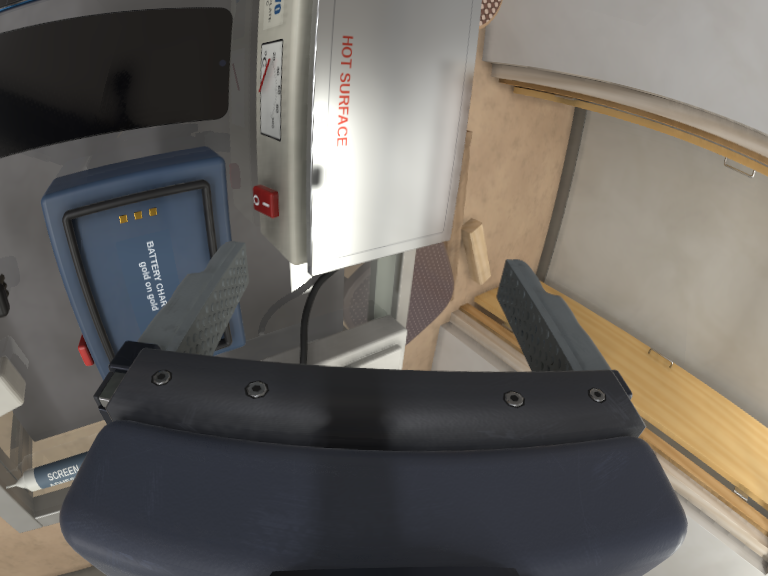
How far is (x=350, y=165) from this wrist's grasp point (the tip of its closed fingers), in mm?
66

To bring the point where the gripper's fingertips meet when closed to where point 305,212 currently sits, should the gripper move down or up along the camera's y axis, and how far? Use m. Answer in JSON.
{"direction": "up", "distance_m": 0.034}

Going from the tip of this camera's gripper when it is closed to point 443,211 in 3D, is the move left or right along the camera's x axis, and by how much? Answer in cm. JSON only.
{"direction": "right", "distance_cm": 4.3}

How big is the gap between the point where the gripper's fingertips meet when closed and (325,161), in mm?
65

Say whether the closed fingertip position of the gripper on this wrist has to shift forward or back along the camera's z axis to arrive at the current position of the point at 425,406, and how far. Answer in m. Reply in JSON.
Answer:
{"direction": "back", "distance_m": 0.094}

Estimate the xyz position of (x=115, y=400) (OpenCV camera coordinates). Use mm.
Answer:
(-52, 22, 60)

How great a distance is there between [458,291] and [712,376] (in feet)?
5.231

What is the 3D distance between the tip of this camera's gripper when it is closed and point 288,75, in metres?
0.107

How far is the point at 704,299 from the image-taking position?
1577mm

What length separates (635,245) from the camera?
1.869 meters

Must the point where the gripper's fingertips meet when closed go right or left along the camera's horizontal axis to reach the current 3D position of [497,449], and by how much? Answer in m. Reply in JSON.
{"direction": "right", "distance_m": 0.024}

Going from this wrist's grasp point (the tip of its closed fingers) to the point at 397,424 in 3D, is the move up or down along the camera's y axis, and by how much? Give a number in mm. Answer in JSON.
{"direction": "down", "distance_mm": 32}

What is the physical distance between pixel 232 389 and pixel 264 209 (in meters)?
0.168

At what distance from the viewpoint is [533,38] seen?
114.6 cm

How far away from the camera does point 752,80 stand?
23.89 inches

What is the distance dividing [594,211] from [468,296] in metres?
0.933

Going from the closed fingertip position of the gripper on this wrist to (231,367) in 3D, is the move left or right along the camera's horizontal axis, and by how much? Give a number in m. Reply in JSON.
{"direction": "left", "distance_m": 0.028}

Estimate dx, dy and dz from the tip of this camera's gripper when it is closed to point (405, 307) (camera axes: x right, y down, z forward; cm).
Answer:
(2.6, 2.8, 24.0)

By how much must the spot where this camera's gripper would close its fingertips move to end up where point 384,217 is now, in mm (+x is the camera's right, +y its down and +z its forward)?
(4, -34, 62)

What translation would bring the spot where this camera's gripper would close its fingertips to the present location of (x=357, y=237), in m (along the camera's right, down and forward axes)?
(-0.012, -0.021, 0.057)
